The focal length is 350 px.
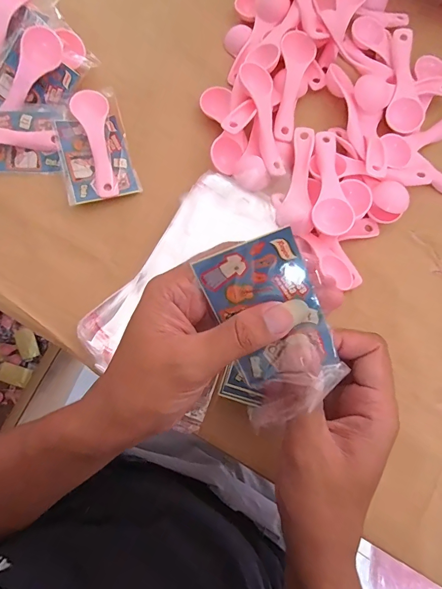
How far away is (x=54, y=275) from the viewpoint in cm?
32.2

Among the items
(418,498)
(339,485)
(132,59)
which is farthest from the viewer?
(132,59)

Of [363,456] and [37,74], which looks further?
[37,74]

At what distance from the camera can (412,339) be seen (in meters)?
0.33

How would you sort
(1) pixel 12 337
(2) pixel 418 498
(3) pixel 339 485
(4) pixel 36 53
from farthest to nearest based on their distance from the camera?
(1) pixel 12 337 → (4) pixel 36 53 → (2) pixel 418 498 → (3) pixel 339 485

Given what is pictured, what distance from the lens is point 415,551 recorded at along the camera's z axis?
287 mm

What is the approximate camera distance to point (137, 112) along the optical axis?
14.32 inches

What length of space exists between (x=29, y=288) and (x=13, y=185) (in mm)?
105

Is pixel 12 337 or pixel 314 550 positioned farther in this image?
pixel 12 337

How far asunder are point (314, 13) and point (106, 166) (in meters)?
0.26

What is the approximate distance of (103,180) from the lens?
0.34 m

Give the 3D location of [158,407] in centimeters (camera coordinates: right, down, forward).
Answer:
(-3.4, 6.2, 19.5)

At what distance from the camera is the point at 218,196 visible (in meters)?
0.33

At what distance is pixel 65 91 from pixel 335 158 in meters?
0.28

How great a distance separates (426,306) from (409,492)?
6.43 inches

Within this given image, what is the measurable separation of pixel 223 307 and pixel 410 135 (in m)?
0.29

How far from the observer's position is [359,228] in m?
0.34

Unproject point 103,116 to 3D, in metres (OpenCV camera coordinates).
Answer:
(-0.116, -0.176, 0.348)

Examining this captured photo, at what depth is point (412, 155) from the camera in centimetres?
34.3

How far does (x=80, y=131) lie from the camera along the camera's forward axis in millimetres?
348

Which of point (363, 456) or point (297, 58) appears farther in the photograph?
point (297, 58)

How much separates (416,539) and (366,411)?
0.17 m

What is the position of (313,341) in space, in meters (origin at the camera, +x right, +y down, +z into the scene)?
(0.055, 0.028, 0.211)
